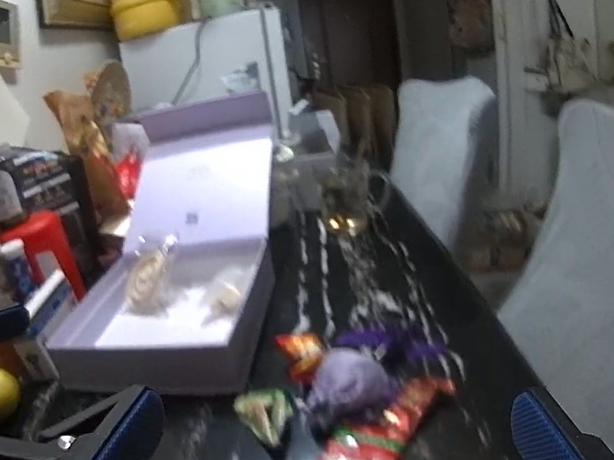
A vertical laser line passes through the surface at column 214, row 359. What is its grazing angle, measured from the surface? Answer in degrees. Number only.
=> 2
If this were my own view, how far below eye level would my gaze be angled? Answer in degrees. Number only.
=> 23
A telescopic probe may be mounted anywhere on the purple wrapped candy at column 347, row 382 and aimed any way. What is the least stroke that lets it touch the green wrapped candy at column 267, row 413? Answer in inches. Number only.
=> 0.8
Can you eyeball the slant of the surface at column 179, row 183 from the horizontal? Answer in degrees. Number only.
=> 35
